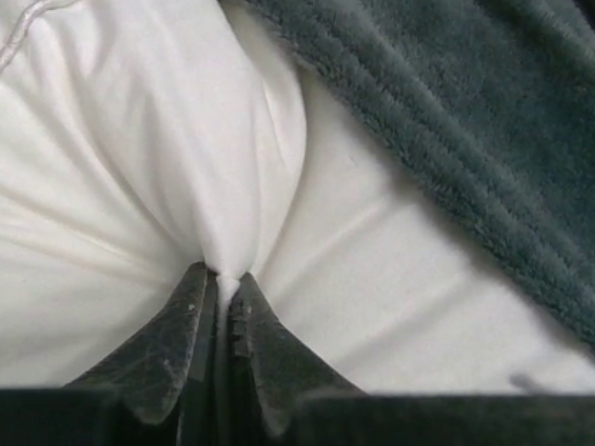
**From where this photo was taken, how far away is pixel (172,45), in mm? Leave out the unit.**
149

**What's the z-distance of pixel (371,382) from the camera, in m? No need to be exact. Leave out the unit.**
0.15

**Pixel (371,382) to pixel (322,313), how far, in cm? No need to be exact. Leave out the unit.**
2

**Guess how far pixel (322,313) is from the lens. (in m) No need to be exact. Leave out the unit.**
0.15

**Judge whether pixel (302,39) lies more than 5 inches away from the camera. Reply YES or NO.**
YES

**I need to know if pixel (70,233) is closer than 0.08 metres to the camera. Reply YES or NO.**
NO

